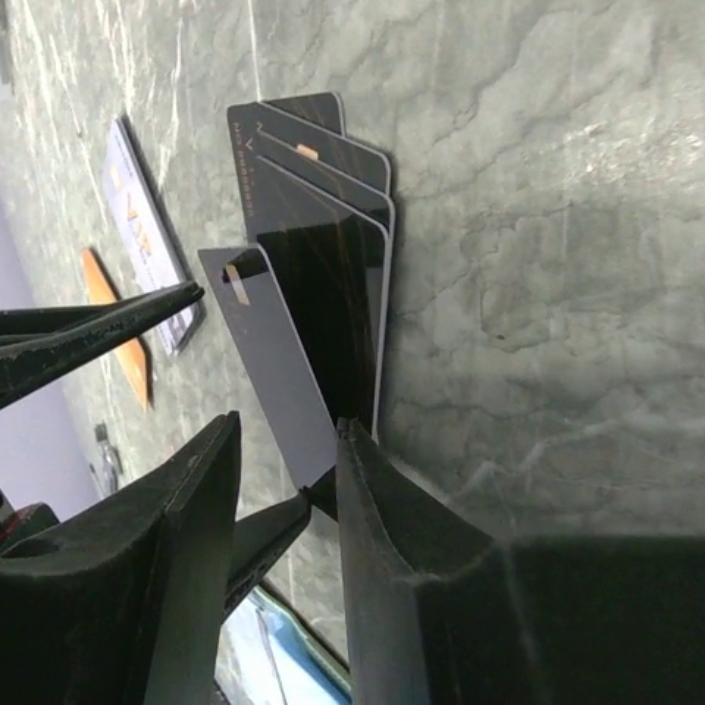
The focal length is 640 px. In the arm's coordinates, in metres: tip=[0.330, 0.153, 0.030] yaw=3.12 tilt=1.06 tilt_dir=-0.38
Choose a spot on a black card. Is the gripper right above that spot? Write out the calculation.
Black card: pixel (278, 367)
Where the gripper would land: (340, 409)
Gap right in the image ~ -0.028 m
Gap up in the image ~ -0.003 m
Image right, in the arm's axes = (cos(yaw), sin(yaw)) = (cos(3.12), sin(3.12)) = (-1.000, 0.022)
Image up, in the arm's axes = (-sin(yaw), cos(yaw)) = (-0.022, -1.000)
Move = gap right * image right + gap up * image up = -0.028 * (-1.000, 0.022) + (-0.003) * (-0.022, -1.000) = (0.028, 0.002) m
Target = tip + move = (0.330, 0.153) + (0.028, 0.002) = (0.358, 0.155) m
Distance to move = sqrt(0.028**2 + 0.002**2) = 0.028 m
Lined up (within 0.02 m)? 0.028 >= 0.02, so no
